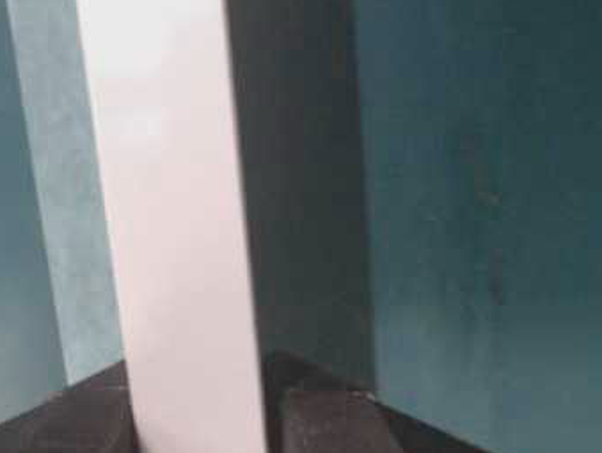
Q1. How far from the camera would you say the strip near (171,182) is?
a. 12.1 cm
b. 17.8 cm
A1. a

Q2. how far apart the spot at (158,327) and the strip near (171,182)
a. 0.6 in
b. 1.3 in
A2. a

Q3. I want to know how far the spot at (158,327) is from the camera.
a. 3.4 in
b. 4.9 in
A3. b

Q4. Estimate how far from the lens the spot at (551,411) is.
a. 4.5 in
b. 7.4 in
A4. b

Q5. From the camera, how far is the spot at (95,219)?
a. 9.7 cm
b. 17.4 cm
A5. b

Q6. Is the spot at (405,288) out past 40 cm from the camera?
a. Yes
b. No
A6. b

